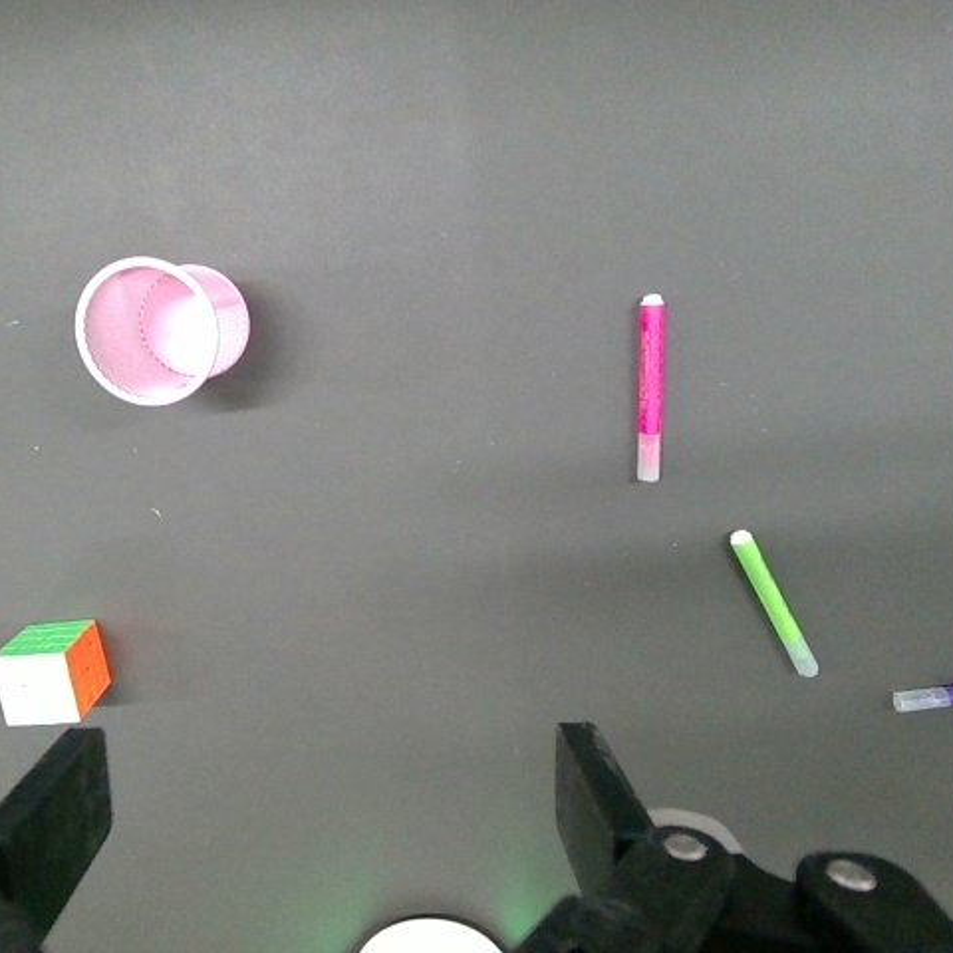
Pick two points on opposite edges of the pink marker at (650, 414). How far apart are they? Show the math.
Actual size ≈ 13.4 cm
Edge pixels: (649, 481), (653, 295)
Size in the image = sqrt((653 - 649)^2 + (481 - 295)^2) = 186 px
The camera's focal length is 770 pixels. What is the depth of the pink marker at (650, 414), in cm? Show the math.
Distance = focal length * actual size / size in the image = 770 * 13.4 / 186 = 55.5 cm
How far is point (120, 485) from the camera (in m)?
0.61
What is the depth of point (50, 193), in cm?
54.9
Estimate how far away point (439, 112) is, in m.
0.51
